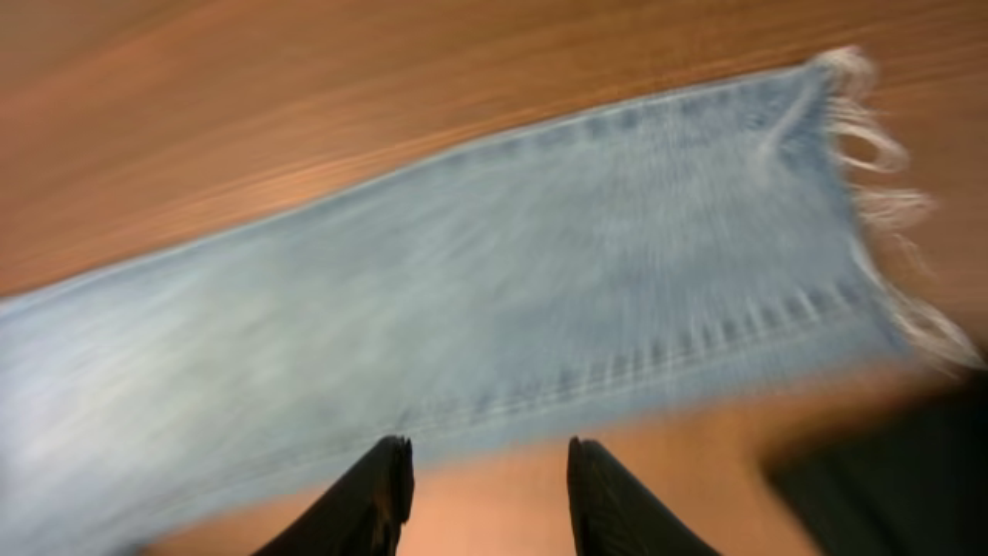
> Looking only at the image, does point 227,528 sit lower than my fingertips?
yes
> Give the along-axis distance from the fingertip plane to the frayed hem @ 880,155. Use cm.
13.9 centimetres
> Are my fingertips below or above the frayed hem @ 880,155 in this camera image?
below
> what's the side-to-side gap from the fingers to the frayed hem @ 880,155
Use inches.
right: 6.4 inches
